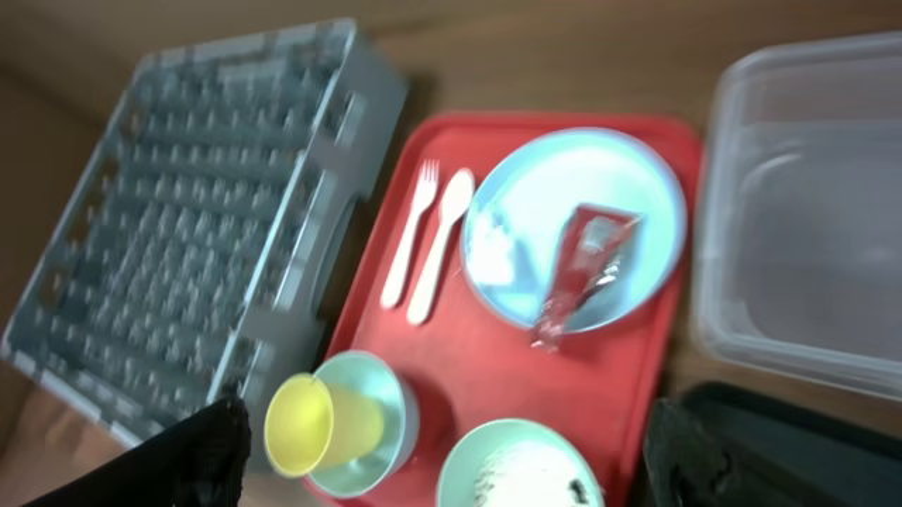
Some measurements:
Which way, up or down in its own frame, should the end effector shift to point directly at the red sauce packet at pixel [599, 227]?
Down.
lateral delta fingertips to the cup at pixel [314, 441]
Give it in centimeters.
Left: 11.1 centimeters.
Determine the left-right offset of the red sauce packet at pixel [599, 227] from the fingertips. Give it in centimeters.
Right: 12.7 centimeters.
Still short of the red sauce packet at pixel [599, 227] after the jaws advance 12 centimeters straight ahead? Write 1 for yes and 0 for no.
1
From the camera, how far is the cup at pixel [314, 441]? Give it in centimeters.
37.8 centimeters.
